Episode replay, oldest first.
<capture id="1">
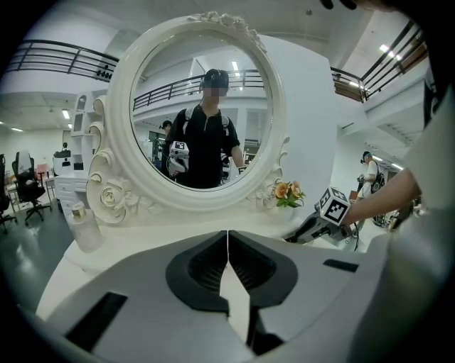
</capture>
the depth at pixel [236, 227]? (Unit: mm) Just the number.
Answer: 319
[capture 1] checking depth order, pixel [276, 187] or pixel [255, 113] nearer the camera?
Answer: pixel [276, 187]
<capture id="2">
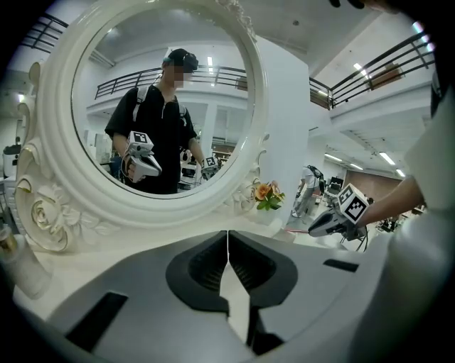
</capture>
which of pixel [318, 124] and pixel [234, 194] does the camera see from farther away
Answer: pixel [318, 124]
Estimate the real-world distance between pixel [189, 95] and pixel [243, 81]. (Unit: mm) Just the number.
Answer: 1577
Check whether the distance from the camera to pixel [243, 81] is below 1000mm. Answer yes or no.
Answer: No
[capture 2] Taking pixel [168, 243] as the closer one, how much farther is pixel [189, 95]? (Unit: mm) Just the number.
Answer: 2055
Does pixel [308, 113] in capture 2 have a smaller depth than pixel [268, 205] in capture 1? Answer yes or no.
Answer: No
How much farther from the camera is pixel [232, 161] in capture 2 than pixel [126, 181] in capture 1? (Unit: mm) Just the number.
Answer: 130
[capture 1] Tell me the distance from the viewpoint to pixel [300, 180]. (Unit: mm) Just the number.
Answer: 473
